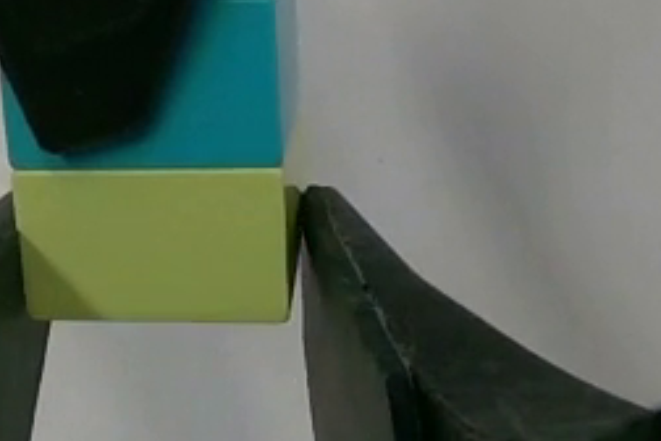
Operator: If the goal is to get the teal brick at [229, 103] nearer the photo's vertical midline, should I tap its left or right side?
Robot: left
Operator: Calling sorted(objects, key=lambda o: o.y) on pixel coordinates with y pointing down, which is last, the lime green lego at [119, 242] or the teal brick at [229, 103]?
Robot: the lime green lego
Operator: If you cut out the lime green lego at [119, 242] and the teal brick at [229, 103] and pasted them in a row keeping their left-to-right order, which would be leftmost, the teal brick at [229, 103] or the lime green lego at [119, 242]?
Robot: the lime green lego
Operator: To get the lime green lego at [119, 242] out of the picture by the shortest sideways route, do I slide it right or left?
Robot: left
